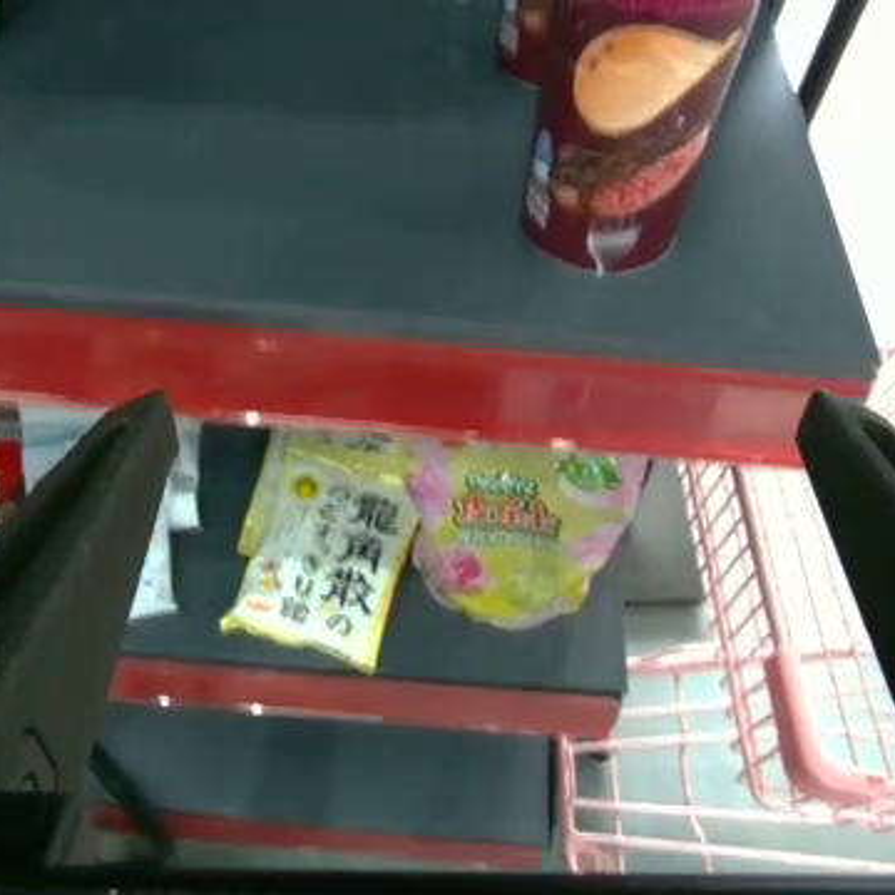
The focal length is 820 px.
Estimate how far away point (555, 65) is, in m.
0.276
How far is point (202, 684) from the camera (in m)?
0.682
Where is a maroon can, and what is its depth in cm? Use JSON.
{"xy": [647, 53], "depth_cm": 25.5}
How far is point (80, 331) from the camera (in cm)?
32.0
